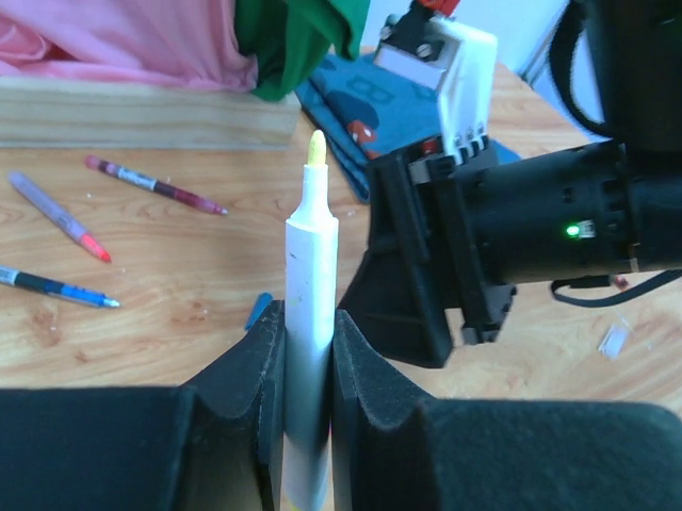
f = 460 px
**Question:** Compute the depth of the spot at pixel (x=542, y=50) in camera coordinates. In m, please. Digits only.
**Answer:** 0.90

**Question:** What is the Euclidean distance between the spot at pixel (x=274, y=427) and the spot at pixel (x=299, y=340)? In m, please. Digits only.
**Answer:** 0.03

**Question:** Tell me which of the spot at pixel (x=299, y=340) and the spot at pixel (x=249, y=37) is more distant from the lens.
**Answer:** spot at pixel (x=249, y=37)

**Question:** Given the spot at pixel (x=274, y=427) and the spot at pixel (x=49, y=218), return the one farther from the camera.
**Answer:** spot at pixel (x=49, y=218)

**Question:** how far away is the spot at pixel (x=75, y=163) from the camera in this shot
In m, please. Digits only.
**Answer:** 0.35

